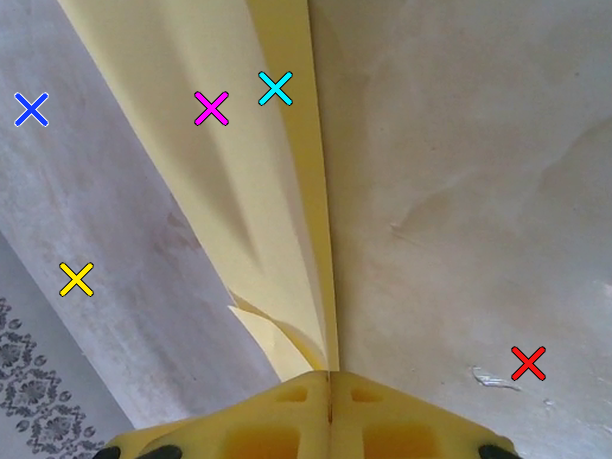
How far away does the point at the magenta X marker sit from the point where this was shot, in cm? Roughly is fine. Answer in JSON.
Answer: {"result_cm": 13}
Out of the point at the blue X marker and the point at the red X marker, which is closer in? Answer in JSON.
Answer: {"result": "point at the red X marker"}
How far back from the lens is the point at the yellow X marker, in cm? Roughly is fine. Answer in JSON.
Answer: {"result_cm": 42}
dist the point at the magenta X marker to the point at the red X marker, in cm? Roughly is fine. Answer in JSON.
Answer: {"result_cm": 10}
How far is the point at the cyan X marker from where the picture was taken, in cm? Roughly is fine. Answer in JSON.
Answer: {"result_cm": 11}
